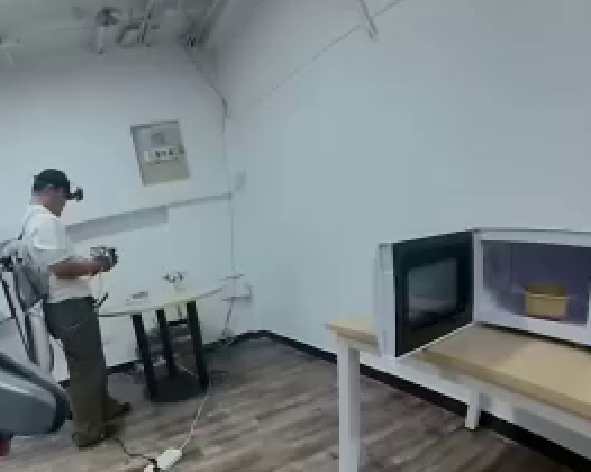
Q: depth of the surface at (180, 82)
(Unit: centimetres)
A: about 309.2 cm
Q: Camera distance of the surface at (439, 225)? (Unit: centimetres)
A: about 187.0 cm
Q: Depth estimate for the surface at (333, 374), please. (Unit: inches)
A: about 91.8 in
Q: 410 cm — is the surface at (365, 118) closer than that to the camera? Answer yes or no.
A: yes
